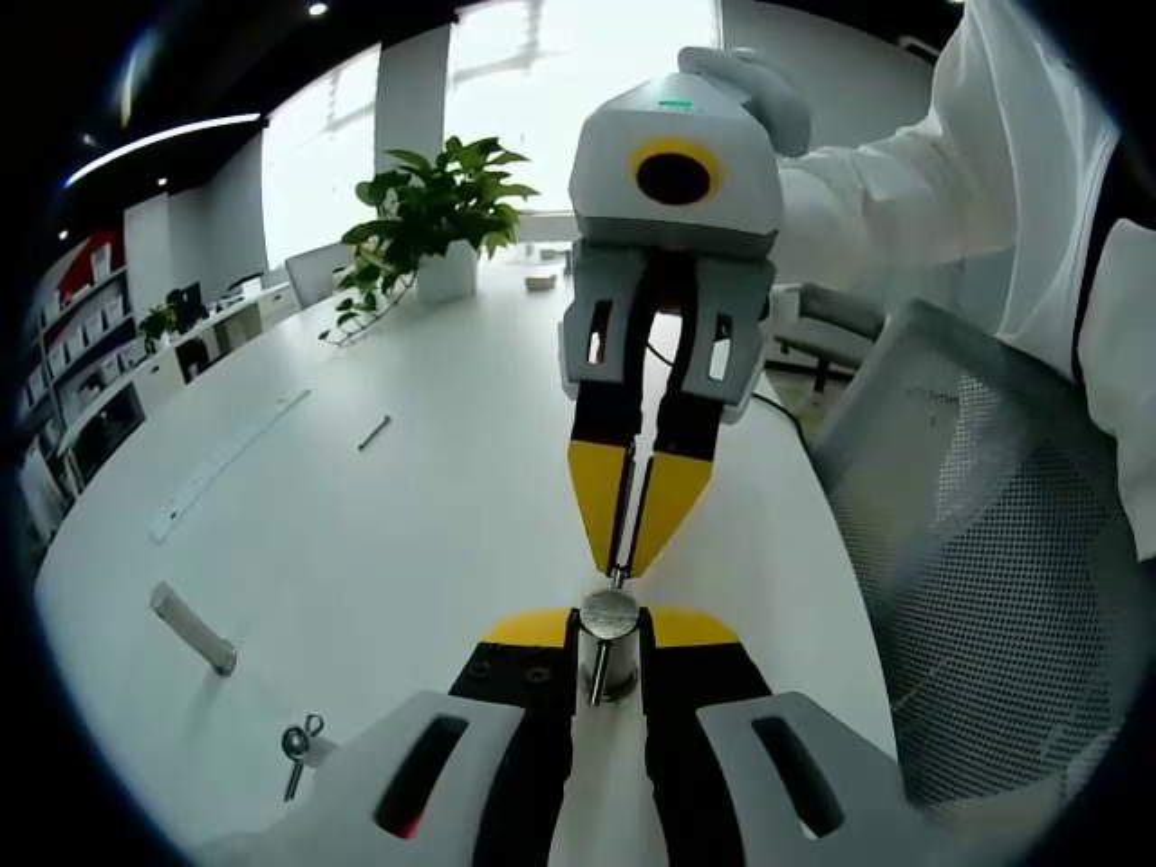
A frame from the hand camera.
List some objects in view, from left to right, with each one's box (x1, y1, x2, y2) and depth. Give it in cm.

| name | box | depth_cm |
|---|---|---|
| grey mesh chair | [285, 242, 352, 307] | 109.2 |
| green potted plant | [336, 137, 536, 340] | 58.3 |

